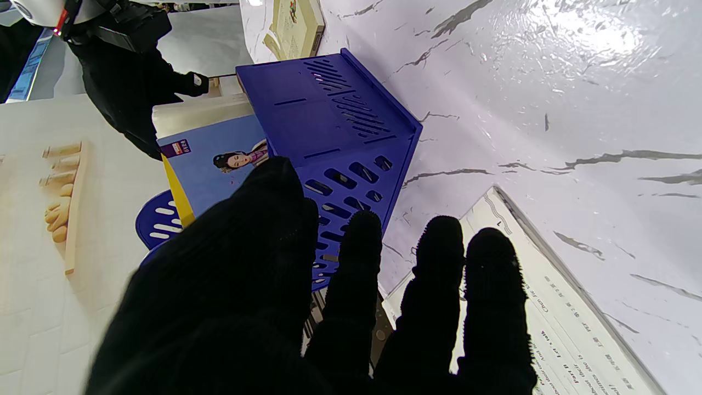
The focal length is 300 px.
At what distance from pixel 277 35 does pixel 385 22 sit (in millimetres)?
338

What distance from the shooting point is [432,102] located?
24.1 cm

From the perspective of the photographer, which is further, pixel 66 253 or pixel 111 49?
pixel 66 253

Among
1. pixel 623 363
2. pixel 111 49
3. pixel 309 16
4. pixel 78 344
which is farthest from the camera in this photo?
pixel 78 344

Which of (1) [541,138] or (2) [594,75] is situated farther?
(1) [541,138]

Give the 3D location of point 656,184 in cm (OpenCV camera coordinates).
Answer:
(13.9, -1.0, 12.8)

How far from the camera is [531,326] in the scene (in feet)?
0.692

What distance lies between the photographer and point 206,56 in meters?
2.126

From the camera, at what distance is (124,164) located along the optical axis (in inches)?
32.71

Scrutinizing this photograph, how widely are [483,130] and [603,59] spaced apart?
75 mm

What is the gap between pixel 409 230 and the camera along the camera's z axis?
1.075ft

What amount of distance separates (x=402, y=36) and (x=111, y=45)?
0.852ft

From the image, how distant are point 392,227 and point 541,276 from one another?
0.185 m

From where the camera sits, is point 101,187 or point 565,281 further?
point 101,187

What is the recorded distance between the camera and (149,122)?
0.312 metres

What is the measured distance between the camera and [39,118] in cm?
93.9

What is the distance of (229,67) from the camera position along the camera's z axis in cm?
204.0

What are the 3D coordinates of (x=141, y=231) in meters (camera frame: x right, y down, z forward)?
(-0.282, 0.034, 0.425)

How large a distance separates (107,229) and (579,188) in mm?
853

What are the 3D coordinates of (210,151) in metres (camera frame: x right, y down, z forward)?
(-0.132, -0.057, 0.306)

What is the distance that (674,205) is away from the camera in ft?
0.410

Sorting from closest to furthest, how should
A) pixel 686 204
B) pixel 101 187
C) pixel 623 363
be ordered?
pixel 686 204 → pixel 623 363 → pixel 101 187
